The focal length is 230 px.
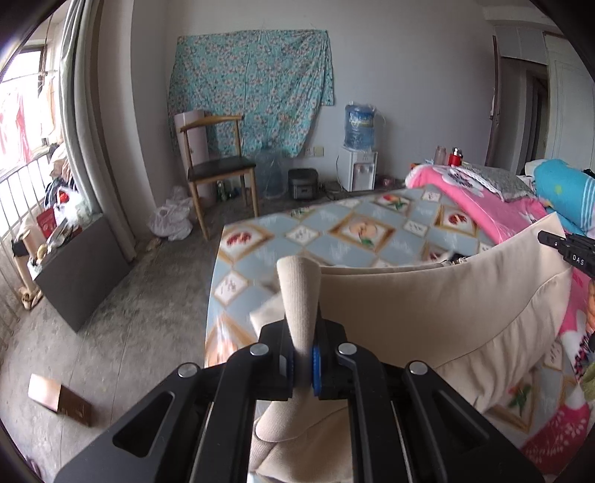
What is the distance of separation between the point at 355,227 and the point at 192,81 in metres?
1.780

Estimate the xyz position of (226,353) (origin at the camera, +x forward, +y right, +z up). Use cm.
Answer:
(29.0, -10.0, -14.5)

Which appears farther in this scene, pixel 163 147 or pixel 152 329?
pixel 163 147

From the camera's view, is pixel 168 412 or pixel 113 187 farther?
pixel 113 187

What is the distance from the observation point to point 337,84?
151.6 centimetres

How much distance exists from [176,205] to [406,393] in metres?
1.580

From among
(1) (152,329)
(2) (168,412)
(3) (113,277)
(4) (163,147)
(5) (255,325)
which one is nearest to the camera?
(2) (168,412)

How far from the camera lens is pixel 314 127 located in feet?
5.650

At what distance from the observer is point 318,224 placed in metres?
0.542

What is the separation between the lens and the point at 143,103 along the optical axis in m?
1.001

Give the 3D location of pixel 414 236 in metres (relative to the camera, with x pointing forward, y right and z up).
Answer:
(0.494, 0.278, 0.035)

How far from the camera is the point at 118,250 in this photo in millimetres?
1019

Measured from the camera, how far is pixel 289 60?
1.344 m

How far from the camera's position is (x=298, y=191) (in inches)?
65.57

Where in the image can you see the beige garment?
(447,308)

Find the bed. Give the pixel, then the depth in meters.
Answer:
(335, 238), 0.495 meters

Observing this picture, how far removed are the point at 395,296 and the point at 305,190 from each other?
5.186 feet

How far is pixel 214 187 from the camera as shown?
1690 mm

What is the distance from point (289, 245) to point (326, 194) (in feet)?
4.735
